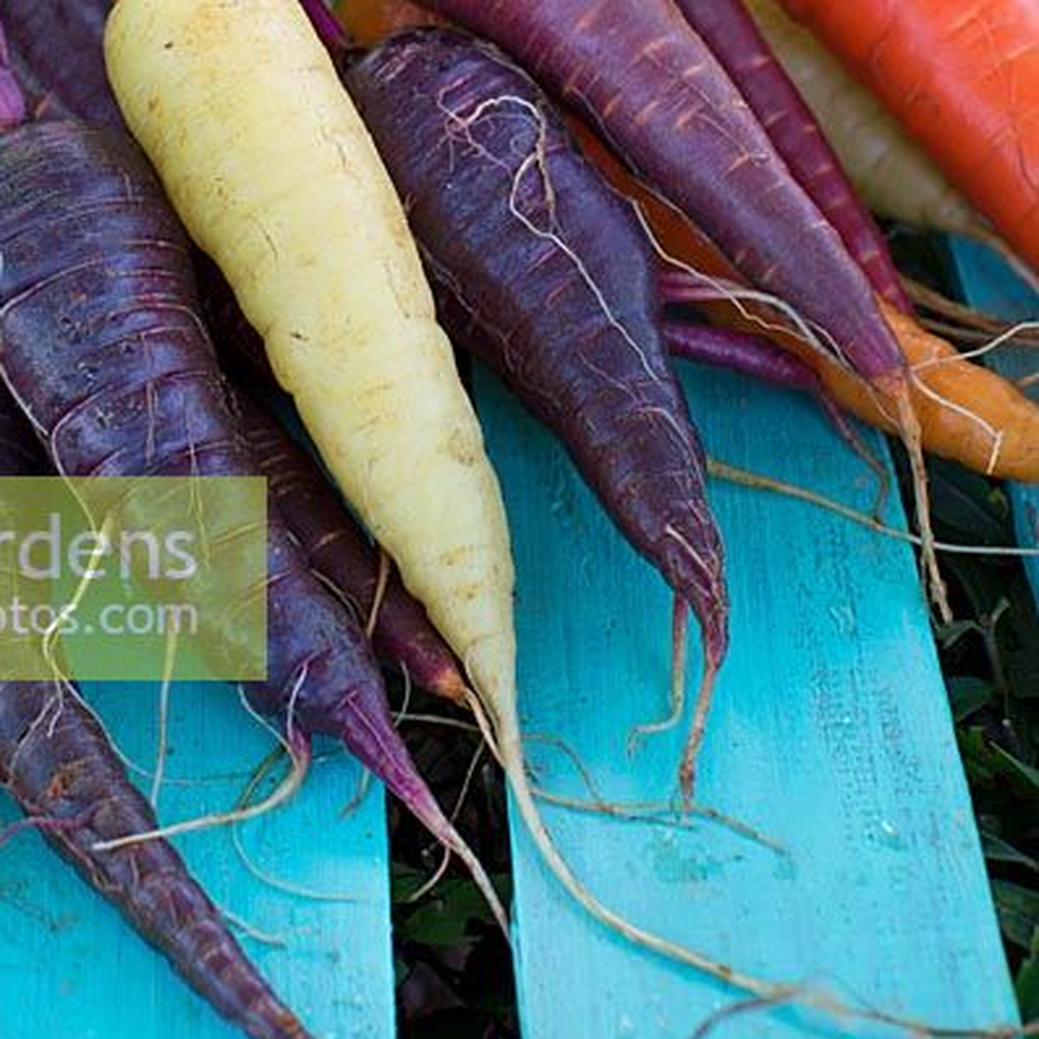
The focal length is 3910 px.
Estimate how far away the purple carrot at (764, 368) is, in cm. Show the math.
Endpoints: (662, 290), (883, 470)
Physical size ≈ 5.0 cm
Size in the image = √((883 − 662)² + (470 − 290)²) = 285 px
Depth = focal length × physical size ÷ size in the image = 3910 × 5.0 ÷ 285 = 68.6 cm
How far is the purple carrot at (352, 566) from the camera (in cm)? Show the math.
Endpoints: (233, 389), (464, 707)
Physical size ≈ 6.5 cm
Size in the image = √((464 − 233)² + (707 − 389)²) = 393 px
Depth = focal length × physical size ÷ size in the image = 3910 × 6.5 ÷ 393 = 64.7 cm
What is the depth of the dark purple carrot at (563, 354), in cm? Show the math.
Endpoints: (365, 49), (703, 736)
Physical size ≈ 12.9 cm
Size in the image = √((703 − 365)² + (736 − 49)²) = 766 px
Depth = focal length × physical size ÷ size in the image = 3910 × 12.9 ÷ 766 = 65.8 cm
